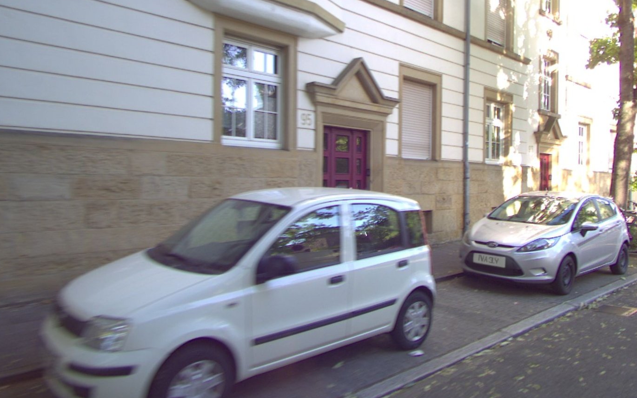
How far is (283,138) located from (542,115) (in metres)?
9.81

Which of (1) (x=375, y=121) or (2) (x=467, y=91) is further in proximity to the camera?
(2) (x=467, y=91)

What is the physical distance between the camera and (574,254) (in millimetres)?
6935

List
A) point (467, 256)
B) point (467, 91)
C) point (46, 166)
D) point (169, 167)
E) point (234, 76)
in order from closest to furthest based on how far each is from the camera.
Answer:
point (46, 166) → point (169, 167) → point (467, 256) → point (234, 76) → point (467, 91)

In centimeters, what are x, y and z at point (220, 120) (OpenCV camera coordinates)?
(-150, -115, 706)

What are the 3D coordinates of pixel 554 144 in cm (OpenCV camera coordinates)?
(762, -170, 1460)

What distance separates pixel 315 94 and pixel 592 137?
13667mm

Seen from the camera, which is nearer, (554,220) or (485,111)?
(554,220)

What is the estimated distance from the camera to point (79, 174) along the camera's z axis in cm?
580

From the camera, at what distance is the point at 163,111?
653 centimetres

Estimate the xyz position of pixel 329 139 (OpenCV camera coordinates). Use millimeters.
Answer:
(222, -1109, 8840)

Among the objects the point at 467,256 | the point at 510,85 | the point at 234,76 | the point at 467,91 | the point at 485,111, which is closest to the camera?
the point at 467,256

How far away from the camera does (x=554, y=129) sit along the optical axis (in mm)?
14607

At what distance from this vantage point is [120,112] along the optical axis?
6.14m

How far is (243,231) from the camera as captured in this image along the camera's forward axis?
3.56 meters

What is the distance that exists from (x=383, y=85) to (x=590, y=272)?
203 inches

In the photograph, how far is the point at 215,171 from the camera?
6.97 metres

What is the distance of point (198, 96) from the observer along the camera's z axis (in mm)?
6837

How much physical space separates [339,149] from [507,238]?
3.61 meters

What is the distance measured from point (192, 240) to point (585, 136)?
1747 cm

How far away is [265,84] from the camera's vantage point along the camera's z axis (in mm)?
7851

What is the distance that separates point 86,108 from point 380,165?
18.0ft

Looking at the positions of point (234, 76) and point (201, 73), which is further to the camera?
point (234, 76)
